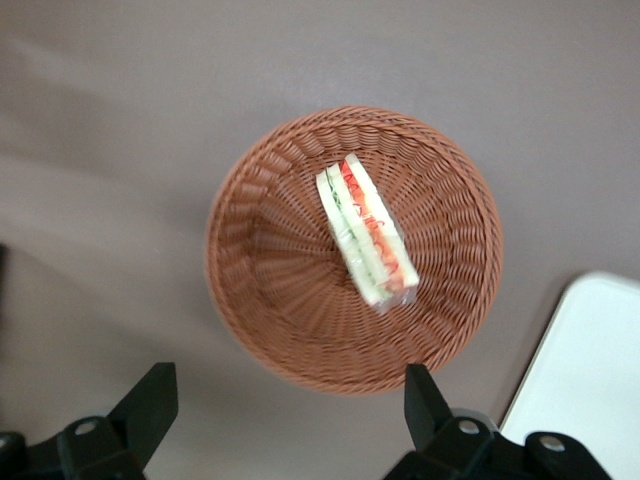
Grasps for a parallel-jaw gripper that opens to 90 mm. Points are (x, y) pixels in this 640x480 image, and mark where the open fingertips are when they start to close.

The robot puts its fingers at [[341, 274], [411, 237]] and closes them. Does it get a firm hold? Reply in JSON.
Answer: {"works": true}

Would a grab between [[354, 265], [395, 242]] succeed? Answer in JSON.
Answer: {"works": false, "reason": "too_narrow"}

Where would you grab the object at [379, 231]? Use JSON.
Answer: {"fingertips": [[337, 278], [411, 228]]}

